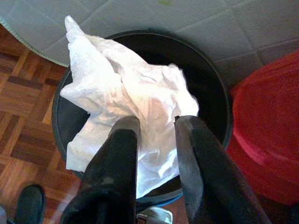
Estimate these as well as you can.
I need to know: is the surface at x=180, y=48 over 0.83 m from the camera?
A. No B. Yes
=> A. No
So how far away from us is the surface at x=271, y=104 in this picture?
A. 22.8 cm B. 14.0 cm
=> A. 22.8 cm
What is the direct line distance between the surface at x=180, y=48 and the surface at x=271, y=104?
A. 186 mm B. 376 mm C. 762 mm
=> A. 186 mm
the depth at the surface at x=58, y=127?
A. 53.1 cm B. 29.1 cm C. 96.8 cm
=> B. 29.1 cm
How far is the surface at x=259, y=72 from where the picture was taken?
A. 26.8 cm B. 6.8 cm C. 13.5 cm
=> A. 26.8 cm
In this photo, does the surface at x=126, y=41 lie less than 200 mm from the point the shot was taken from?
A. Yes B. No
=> B. No
